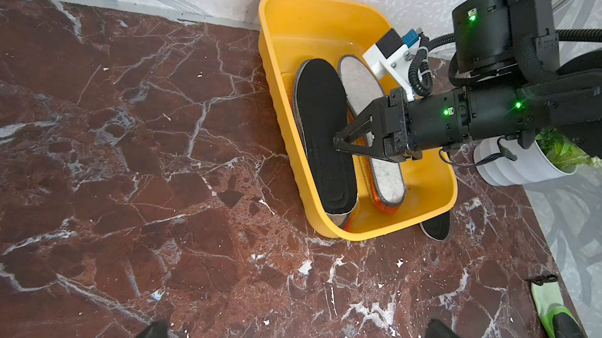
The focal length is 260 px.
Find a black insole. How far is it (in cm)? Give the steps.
Location: (318, 97)
Endpoints: (314, 59), (332, 213)
Apparent size = √((332 - 314)² + (213 - 59)²) = 155 px
True size ≈ 23.4 cm
Depth = focal length · true size / apparent size = 260 · 23.4 / 155 = 39.3 cm
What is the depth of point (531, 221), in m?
0.560
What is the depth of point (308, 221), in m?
0.349
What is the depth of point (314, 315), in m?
0.328
